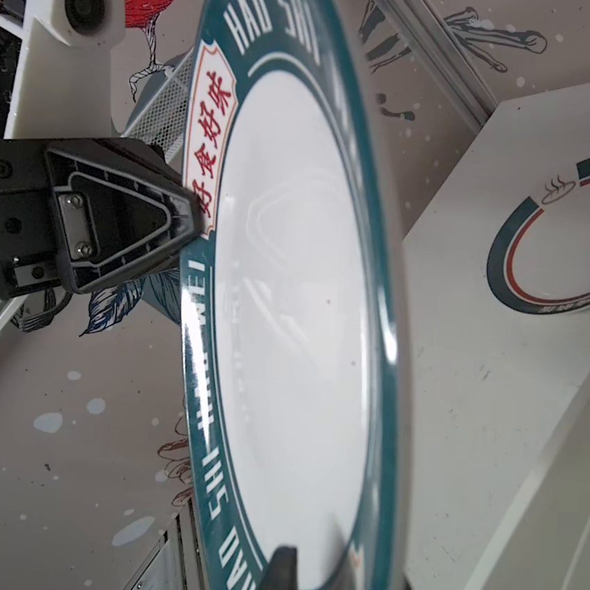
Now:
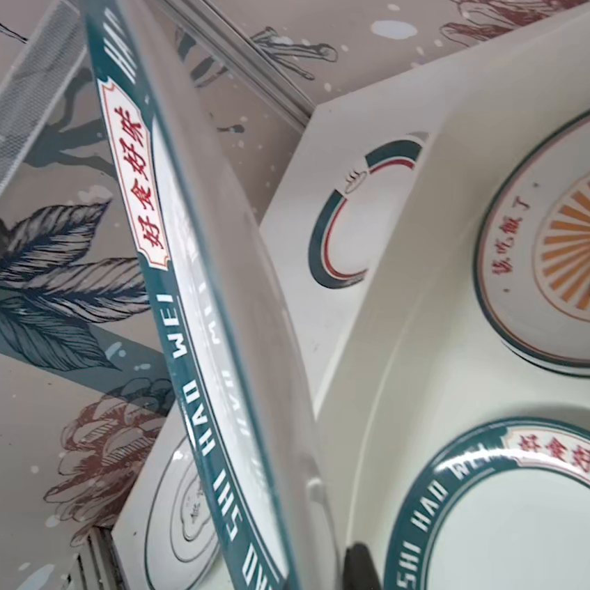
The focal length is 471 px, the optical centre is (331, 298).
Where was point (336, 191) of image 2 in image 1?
[530, 200]
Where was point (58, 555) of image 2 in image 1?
[160, 510]
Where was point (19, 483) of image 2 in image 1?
[139, 431]
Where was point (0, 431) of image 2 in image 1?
[132, 377]
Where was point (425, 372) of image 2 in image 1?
out of view
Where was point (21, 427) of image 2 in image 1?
[151, 378]
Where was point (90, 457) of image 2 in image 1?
hidden
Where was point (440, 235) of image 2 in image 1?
out of view
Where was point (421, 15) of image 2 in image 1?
out of view
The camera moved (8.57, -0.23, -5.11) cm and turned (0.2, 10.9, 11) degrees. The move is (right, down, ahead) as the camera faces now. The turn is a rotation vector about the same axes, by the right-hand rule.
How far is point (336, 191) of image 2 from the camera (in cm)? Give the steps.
Same point in image 1: (530, 200)
Lens distortion: small, but non-square pixels can throw off triangulation
Depth ≈ 58.4 cm
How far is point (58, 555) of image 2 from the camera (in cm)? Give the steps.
Same point in image 1: (160, 510)
Lens distortion: small, but non-square pixels can throw off triangulation
Depth ≈ 71.6 cm
